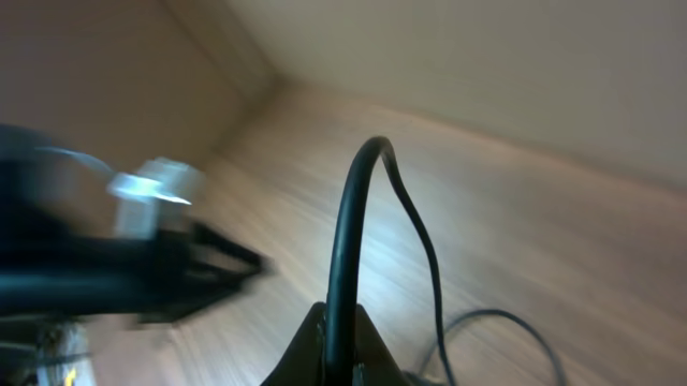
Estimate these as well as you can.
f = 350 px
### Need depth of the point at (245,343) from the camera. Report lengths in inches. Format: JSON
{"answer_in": 21.6}

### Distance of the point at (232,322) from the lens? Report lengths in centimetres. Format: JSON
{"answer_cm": 58.0}

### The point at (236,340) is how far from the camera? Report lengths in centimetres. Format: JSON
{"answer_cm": 56.0}

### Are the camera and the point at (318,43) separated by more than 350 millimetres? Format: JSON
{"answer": true}

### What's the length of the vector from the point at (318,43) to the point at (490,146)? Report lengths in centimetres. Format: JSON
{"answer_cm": 37.9}

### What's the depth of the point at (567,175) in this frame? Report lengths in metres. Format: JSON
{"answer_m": 0.442}

